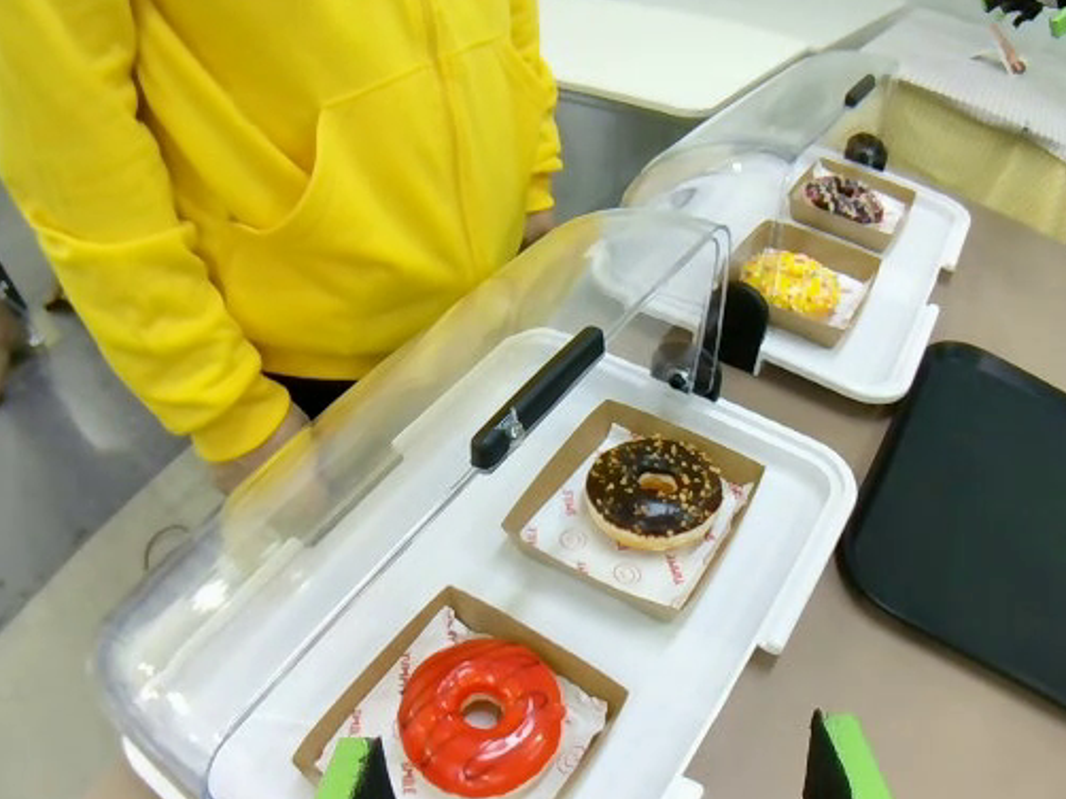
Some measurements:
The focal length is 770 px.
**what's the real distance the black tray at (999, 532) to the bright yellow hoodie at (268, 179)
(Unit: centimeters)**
approx. 60.1 centimeters

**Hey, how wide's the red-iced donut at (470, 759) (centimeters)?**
approx. 8.9 centimeters

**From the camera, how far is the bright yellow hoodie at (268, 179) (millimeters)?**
approx. 476 millimeters

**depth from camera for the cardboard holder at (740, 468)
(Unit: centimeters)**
approx. 53.9 centimeters

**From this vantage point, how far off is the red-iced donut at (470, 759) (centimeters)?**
approx. 38.4 centimeters

